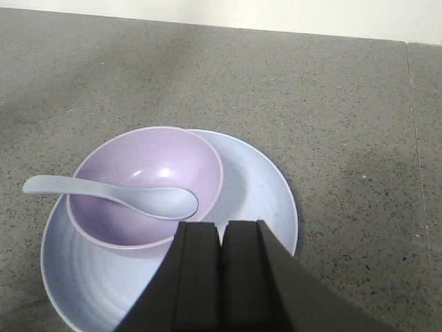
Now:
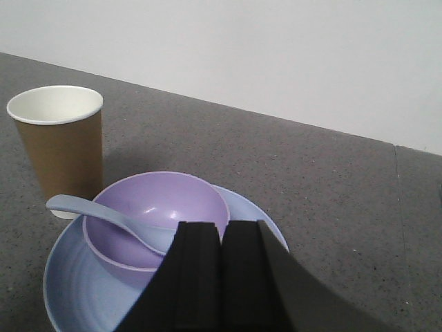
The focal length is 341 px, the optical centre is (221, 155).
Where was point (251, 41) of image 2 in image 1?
out of view
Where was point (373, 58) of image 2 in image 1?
out of view
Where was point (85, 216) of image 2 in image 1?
[68, 195]
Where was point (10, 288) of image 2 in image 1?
[15, 272]
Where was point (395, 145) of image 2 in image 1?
[407, 43]
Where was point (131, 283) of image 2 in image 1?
[130, 256]
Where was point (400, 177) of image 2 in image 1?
[413, 82]
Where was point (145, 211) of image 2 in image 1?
[136, 173]
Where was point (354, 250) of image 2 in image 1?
[364, 176]
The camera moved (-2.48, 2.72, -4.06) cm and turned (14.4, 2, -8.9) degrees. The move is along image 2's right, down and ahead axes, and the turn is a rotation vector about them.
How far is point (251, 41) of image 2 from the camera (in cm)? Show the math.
Same point in image 1: out of view, so can't triangulate
Depth ~ 62.3 cm
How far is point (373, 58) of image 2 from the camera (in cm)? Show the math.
Same point in image 1: out of view, so can't triangulate
Depth ~ 56.3 cm
